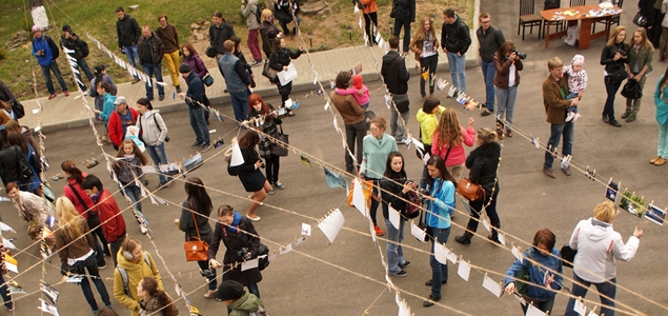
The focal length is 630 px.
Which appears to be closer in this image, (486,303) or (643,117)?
(486,303)

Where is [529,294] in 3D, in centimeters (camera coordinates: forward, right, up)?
(636, 198, -138)

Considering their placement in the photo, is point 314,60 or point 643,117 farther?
point 314,60

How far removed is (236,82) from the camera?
38.1 feet

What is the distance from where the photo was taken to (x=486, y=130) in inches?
310

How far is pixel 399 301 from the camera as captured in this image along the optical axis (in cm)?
635

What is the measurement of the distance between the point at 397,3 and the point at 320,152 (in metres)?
4.96

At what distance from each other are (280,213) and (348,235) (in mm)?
1312

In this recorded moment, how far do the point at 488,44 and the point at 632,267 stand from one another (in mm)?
5018

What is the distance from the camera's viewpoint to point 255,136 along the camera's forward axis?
9038 mm

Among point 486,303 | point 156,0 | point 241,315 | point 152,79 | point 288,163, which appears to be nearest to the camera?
point 241,315

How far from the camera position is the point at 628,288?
7.40 meters

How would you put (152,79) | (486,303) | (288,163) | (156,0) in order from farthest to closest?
(156,0) → (152,79) → (288,163) → (486,303)

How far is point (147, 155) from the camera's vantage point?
39.3 feet

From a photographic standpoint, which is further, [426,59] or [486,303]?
[426,59]

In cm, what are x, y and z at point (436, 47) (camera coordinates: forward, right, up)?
(1213, 195, 210)

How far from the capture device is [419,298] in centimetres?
765

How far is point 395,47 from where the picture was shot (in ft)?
35.2

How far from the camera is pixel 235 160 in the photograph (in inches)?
348

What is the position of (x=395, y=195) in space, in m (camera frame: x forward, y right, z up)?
(7.37, 0.71, -0.44)

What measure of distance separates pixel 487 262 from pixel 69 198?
549 centimetres

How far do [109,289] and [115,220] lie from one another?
102 centimetres

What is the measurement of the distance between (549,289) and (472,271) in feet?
6.31
